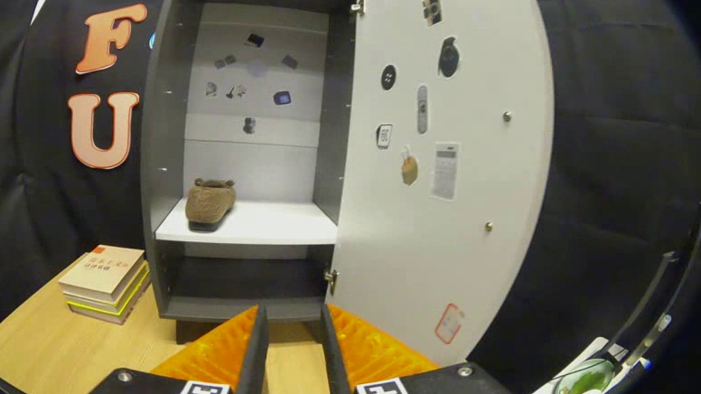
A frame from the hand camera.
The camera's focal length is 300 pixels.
Query: camera to the surface at (x=205, y=211) distance pls
Options: 79 cm | 45 cm | 26 cm
Result: 45 cm
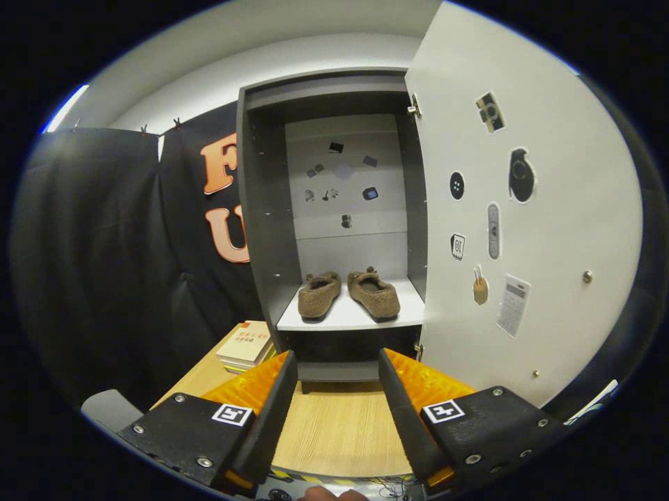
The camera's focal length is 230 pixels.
Query: camera to the surface at (x=429, y=166) distance pls
Options: 25 cm | 35 cm
Result: 35 cm
